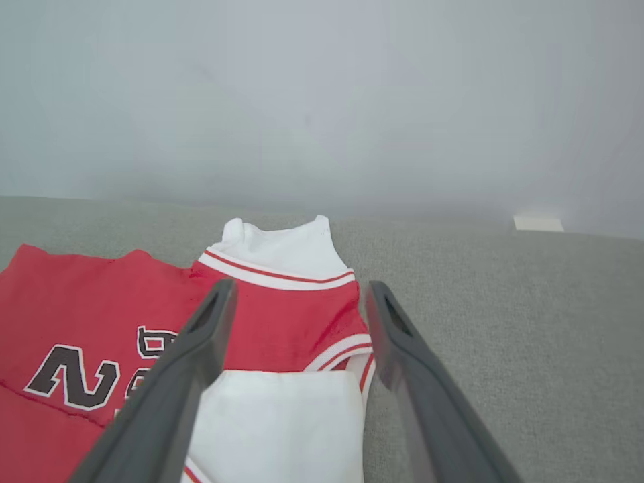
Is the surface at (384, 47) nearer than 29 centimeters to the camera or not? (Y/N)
N.
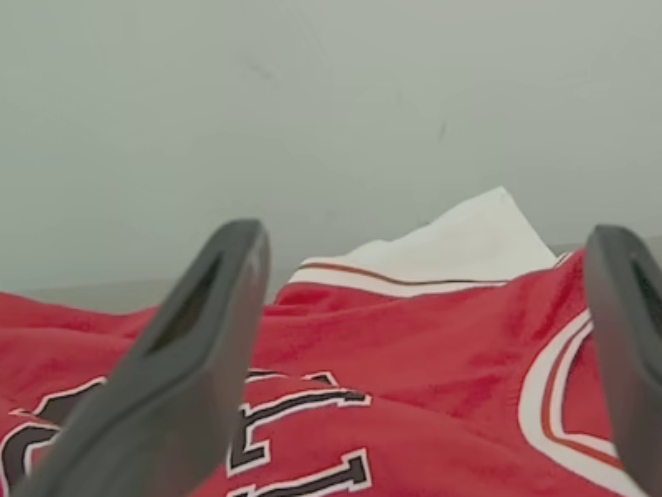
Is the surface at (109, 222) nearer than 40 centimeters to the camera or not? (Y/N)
N.
